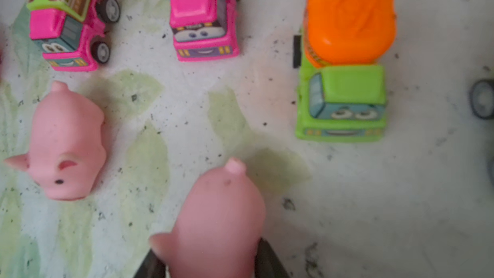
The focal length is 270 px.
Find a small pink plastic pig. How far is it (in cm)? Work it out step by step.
Location: (207, 251)
Opposite edges: (181, 210), (253, 269)
Span in the image = √((253 − 181)² + (269 − 210)²) = 93 px
Real span ≈ 2.9 cm
Depth = focal length × real span / span in the image = 270 × 2.9 / 93 = 8.4 cm
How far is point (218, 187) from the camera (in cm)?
8.9
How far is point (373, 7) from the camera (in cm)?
7.9
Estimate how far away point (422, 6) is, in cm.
10.8
